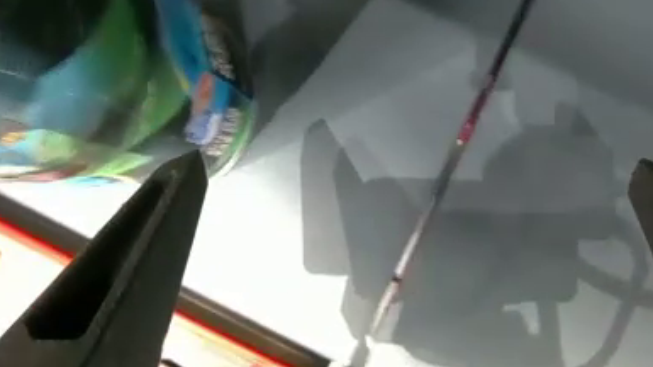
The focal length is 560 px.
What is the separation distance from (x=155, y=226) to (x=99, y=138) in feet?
0.129

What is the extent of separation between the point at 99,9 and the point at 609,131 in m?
0.166

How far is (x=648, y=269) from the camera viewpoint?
0.186 m

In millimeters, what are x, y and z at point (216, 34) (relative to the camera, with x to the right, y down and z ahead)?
(-34, -47, 182)

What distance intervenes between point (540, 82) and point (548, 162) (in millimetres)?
29

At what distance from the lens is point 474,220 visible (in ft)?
0.642

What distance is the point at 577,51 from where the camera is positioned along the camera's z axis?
0.646 feet

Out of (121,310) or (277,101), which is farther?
(277,101)

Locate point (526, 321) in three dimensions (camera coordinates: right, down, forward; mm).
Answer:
(70, 48, 189)

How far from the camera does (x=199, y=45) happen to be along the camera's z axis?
0.164 m

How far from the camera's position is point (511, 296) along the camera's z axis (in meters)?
0.191

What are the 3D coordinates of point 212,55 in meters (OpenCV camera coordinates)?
(-0.034, -0.039, 0.175)

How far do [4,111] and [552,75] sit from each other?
169mm

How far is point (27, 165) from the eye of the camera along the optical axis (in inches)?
4.73

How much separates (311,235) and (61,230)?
0.309 ft

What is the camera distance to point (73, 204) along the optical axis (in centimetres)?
22.0

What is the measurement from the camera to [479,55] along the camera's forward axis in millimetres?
202

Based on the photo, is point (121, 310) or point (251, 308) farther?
point (251, 308)

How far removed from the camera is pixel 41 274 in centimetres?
22.1

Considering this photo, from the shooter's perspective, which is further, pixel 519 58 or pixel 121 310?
pixel 519 58
